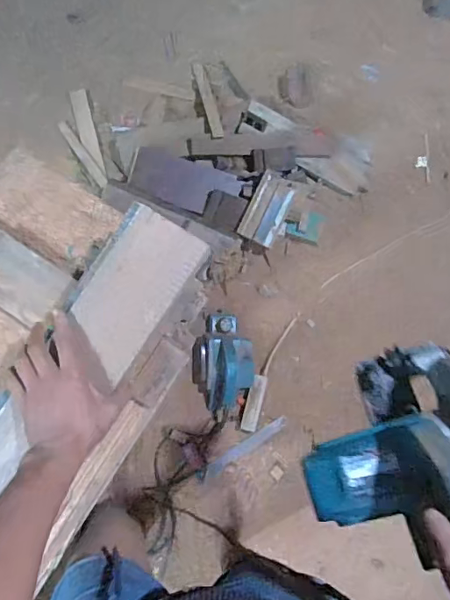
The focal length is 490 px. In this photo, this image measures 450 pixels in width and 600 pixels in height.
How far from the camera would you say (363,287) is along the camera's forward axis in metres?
1.60

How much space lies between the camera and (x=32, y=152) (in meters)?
1.63

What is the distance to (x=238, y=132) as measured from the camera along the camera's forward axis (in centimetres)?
150.8

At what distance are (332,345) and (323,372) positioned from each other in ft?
0.30

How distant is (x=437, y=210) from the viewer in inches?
69.13

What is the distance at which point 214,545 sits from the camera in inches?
51.81

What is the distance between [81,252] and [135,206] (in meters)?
0.17

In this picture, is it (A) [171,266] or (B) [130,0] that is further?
(B) [130,0]

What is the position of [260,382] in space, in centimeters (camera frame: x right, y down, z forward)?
(10.1, 23.4, 137.3)

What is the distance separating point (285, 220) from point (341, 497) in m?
1.06

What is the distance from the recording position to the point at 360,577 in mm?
1357

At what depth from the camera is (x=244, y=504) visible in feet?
4.54

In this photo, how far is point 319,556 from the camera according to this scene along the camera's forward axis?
1380 mm

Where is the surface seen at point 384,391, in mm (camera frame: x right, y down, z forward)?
(206, 118, 626)

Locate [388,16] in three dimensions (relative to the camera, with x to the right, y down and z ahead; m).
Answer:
(0.642, -1.115, 1.928)

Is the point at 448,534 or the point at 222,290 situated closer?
the point at 448,534

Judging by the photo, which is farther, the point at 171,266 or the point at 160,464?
the point at 160,464

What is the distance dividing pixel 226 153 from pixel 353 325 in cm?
67.6

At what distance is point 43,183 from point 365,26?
1768 millimetres

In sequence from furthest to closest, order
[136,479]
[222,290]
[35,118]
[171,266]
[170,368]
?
1. [35,118]
2. [222,290]
3. [136,479]
4. [170,368]
5. [171,266]

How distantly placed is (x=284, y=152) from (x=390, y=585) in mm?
1293

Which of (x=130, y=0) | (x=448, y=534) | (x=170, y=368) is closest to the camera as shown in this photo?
(x=448, y=534)

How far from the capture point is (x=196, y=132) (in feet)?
5.04
